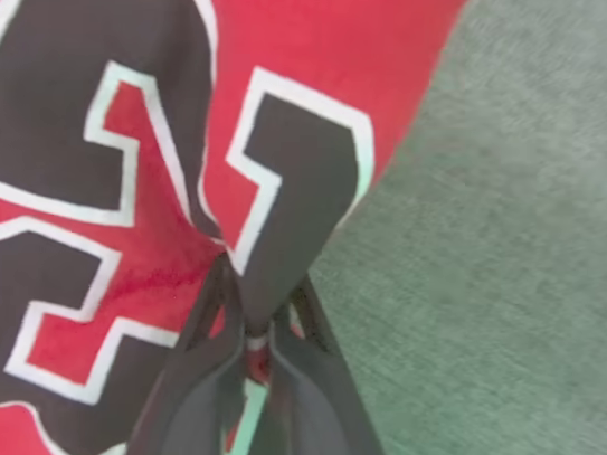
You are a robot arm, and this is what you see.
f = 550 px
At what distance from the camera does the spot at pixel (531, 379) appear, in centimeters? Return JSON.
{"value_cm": 13}
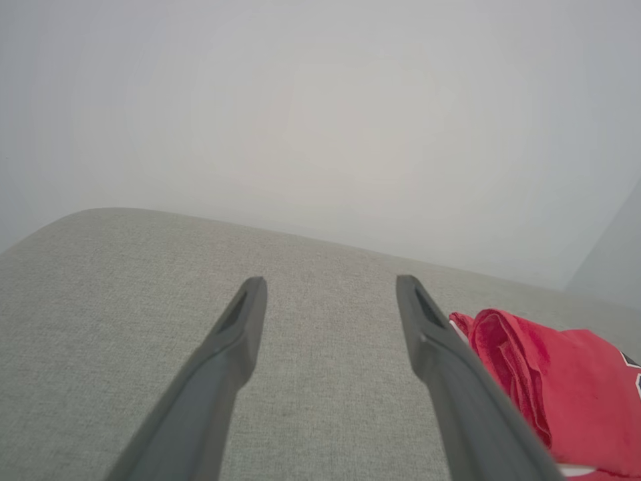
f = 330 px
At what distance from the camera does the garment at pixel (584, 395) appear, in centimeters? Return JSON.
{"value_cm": 24}
